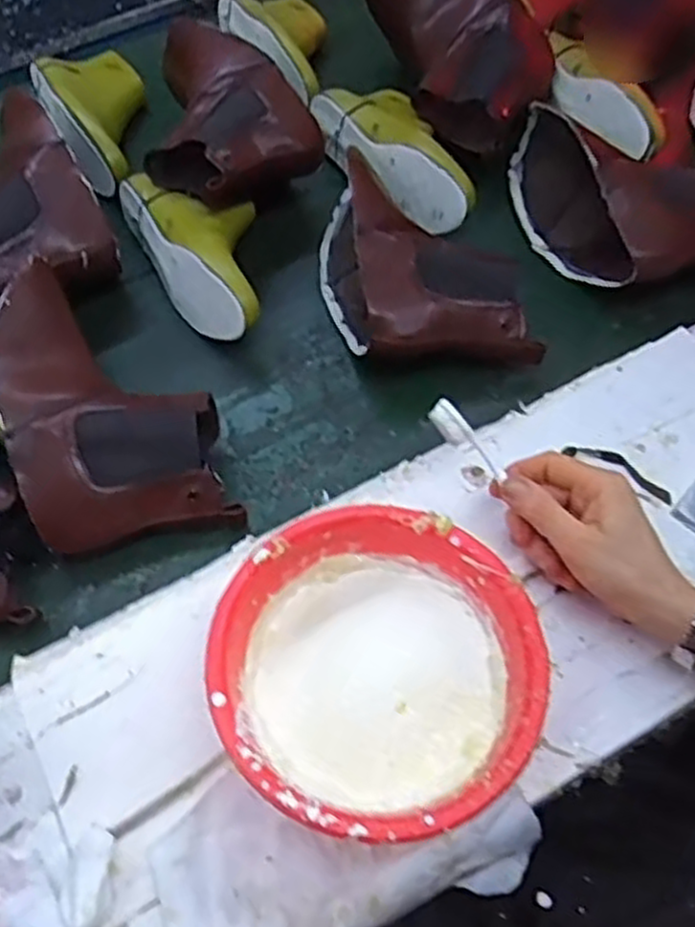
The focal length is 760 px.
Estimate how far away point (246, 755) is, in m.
0.430
